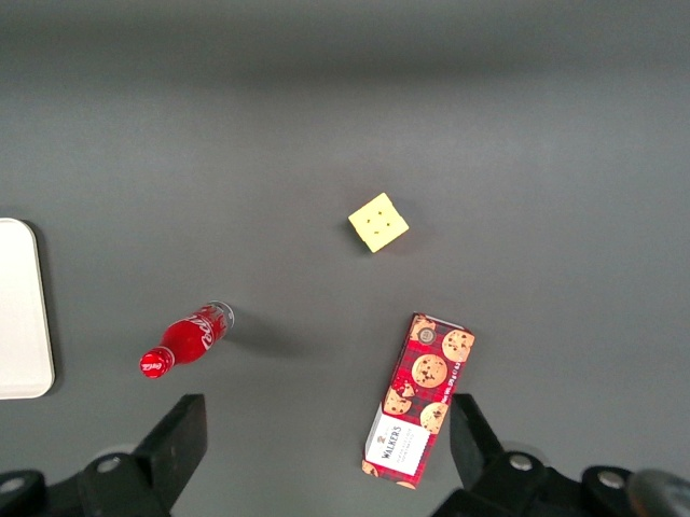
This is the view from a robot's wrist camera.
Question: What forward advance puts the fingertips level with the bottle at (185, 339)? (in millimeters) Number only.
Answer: 309

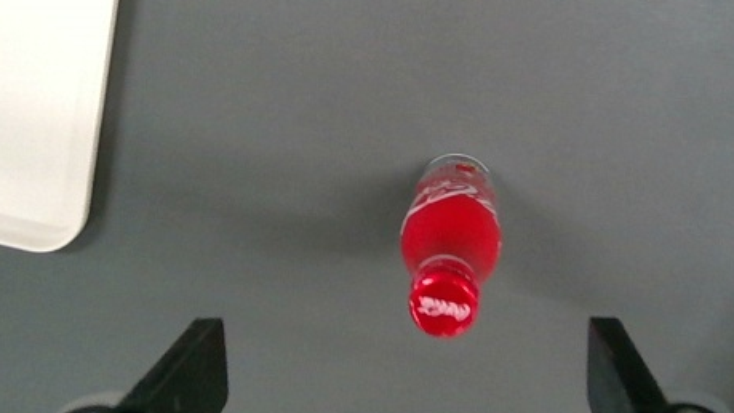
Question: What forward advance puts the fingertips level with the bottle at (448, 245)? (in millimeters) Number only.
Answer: 125

